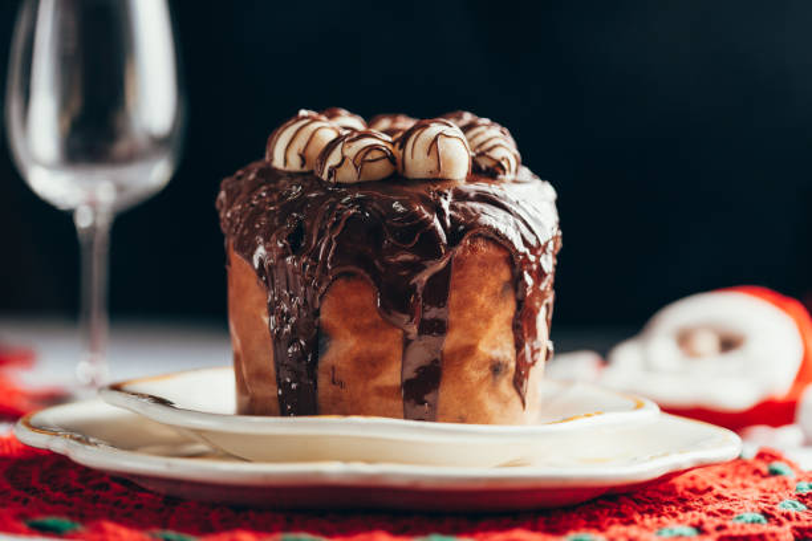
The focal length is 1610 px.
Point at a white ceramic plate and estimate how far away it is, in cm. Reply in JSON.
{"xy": [376, 484], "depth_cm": 50.4}
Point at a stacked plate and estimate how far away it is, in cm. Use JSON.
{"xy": [372, 447], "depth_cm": 52.9}
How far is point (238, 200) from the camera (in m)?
0.62
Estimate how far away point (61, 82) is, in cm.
77.6
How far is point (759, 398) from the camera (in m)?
0.70
